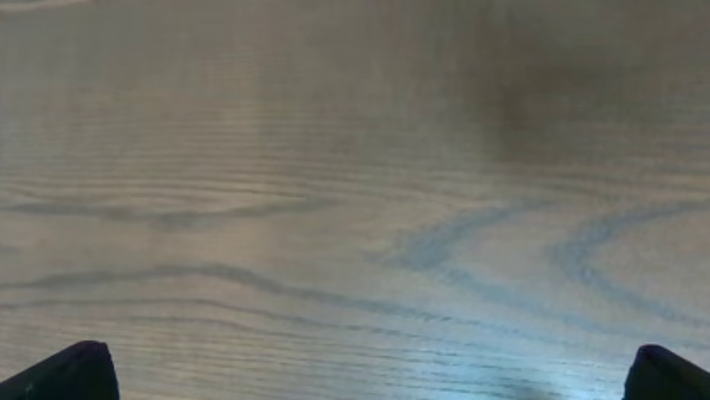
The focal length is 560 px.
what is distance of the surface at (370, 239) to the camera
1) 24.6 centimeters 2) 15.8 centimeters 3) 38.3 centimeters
3)
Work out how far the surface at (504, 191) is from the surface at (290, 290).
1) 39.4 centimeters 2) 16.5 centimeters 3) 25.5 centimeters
2)
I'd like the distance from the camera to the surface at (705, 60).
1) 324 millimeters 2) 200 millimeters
1)
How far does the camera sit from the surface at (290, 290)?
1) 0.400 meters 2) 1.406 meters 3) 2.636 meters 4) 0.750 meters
1)
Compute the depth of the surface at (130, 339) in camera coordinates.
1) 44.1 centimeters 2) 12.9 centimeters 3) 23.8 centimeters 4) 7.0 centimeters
1)
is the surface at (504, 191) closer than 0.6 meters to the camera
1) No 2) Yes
2)
